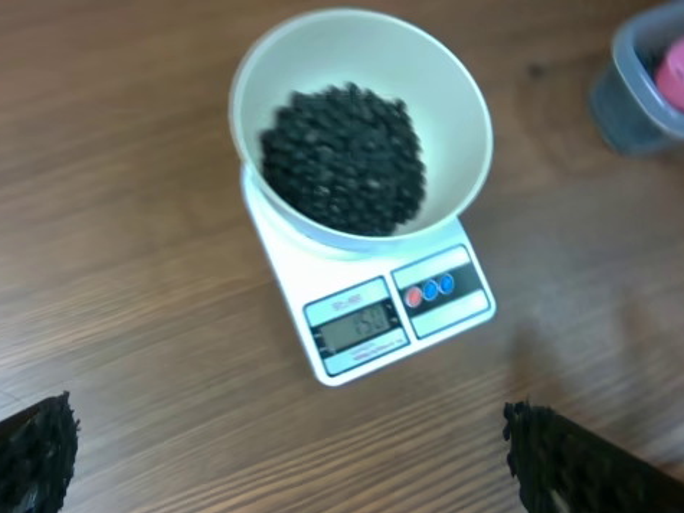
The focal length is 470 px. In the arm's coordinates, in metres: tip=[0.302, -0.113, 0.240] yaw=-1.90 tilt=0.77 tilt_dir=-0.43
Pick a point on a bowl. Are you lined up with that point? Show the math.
Bowl: at (454, 121)
Where the gripper would land if lowered vertically: (268, 413)
Error right in the picture ≈ 0.125 m
Error up in the picture ≈ 0.201 m
Picture right, in the arm's axes = (cos(yaw), sin(yaw)) = (cos(-1.90), sin(-1.90)) = (-0.323, -0.946)
Picture up, in the arm's axes = (-sin(yaw), cos(yaw)) = (0.946, -0.323)
Move = error right × picture right + error up × picture up = 0.125 × (-0.323, -0.946) + 0.201 × (0.946, -0.323) = (0.150, -0.183) m
Goal = tip + move = (0.302, -0.113) + (0.150, -0.183) = (0.452, -0.296) m
Distance to move = √(0.150² + (-0.183)²) = 0.237 m
Lined up (within 0.02 m)? 0.237 ≥ 0.02, so no
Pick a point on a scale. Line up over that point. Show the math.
Scale: at (396, 309)
Where the gripper would land if lowered vertically: (268, 413)
Error right in the picture ≈ 0.093 m
Error up in the picture ≈ 0.075 m
Picture right, in the arm's axes = (cos(yaw), sin(yaw)) = (cos(-1.90), sin(-1.90)) = (-0.323, -0.946)
Picture up, in the arm's axes = (-sin(yaw), cos(yaw)) = (0.946, -0.323)
Move = error right × picture right + error up × picture up = 0.093 × (-0.323, -0.946) + 0.075 × (0.946, -0.323) = (0.041, -0.112) m
Goal = tip + move = (0.302, -0.113) + (0.041, -0.112) = (0.343, -0.225) m
Distance to move = √(0.041² + (-0.112)²) = 0.119 m
Lined up before the move (within 0.02 m)? 0.119 ≥ 0.02, so no
